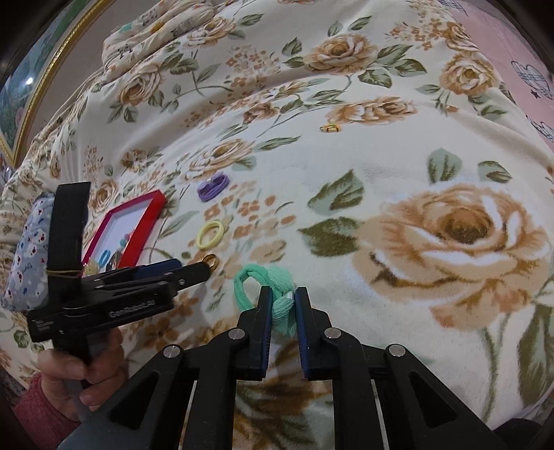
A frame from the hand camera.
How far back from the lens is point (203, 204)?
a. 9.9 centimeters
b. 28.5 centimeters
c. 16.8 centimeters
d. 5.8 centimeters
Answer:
b
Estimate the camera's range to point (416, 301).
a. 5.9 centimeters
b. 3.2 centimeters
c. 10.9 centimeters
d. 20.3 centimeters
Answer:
c
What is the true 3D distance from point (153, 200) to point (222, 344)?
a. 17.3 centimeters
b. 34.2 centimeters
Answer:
b
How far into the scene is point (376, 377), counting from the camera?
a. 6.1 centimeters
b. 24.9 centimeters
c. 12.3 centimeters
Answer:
a
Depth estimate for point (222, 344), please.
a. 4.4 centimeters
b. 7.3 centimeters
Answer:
b
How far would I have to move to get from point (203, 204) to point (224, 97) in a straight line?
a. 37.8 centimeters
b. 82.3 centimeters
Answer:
a
